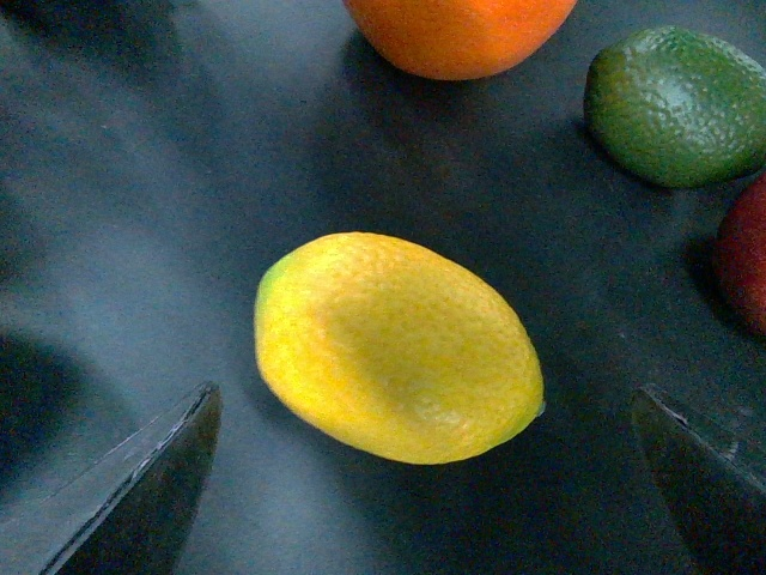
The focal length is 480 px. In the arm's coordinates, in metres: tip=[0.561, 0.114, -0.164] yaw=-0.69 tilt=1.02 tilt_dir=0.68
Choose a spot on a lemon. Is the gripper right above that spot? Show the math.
Lemon: at (395, 347)
Going straight down, the gripper lands at: (400, 411)
Error right in the image ≈ -0.003 m
Error up in the image ≈ 0.014 m
Image right, in the arm's axes = (cos(yaw), sin(yaw)) = (cos(-0.69), sin(-0.69)) = (0.771, -0.637)
Image up, in the arm's axes = (-sin(yaw), cos(yaw)) = (0.637, 0.771)
Move = error right × image right + error up × image up = -0.003 × (0.771, -0.637) + 0.014 × (0.637, 0.771) = (0.007, 0.013) m
Target = tip + move = (0.561, 0.114) + (0.007, 0.013) = (0.568, 0.127) m
Length of the move = √(0.007² + 0.013²) = 0.015 m
Lined up (within 0.02 m)? 0.015 < 0.02, so yes
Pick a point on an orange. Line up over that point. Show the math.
Orange: at (461, 29)
Going straight down, the gripper lands at: (400, 411)
Error right in the image ≈ 0.019 m
Error up in the image ≈ 0.134 m
Image right, in the arm's axes = (cos(yaw), sin(yaw)) = (cos(-0.69), sin(-0.69)) = (0.771, -0.637)
Image up, in the arm's axes = (-sin(yaw), cos(yaw)) = (0.637, 0.771)
Move = error right × image right + error up × image up = 0.019 × (0.771, -0.637) + 0.134 × (0.637, 0.771) = (0.100, 0.091) m
Target = tip + move = (0.561, 0.114) + (0.100, 0.091) = (0.661, 0.205) m
Length of the move = √(0.100² + 0.091²) = 0.135 m
Already lined up (within 0.02 m)? 0.135 ≥ 0.02, so no
